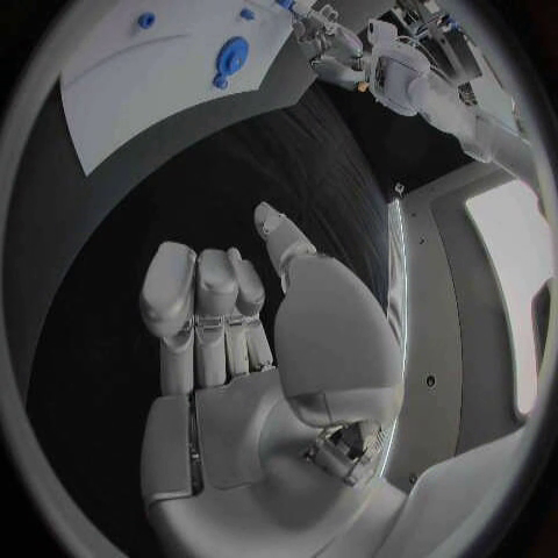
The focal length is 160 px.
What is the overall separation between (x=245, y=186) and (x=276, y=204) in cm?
18.3

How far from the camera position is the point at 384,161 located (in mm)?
2178

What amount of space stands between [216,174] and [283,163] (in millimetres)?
473

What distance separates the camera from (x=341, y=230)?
1.187 metres

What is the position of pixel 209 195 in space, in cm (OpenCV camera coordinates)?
(-26.9, -27.7, 58.8)

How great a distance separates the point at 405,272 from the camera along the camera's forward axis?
164.8 centimetres

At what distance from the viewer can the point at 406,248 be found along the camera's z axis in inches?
71.19

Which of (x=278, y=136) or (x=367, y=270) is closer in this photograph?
(x=278, y=136)

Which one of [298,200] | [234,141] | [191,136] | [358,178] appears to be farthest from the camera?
[358,178]

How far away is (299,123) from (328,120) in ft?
2.676

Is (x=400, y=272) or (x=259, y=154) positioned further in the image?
(x=400, y=272)

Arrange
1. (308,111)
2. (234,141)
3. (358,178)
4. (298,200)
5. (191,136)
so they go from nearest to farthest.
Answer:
(191,136) < (234,141) < (298,200) < (308,111) < (358,178)

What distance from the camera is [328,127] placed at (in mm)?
1466

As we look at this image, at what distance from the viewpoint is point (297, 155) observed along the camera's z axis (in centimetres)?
100.3

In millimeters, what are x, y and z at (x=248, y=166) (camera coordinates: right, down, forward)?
(-136, -466, 733)

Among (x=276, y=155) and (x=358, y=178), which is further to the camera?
(x=358, y=178)

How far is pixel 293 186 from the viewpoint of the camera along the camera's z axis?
92.5 cm

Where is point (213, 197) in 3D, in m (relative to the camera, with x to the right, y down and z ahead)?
(-0.257, -0.276, 0.599)

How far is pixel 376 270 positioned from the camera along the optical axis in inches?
60.73

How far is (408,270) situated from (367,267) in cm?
85.0

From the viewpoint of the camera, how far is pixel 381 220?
2024mm

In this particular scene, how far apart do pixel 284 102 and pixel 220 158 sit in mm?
353

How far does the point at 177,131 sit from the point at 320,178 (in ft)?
3.774
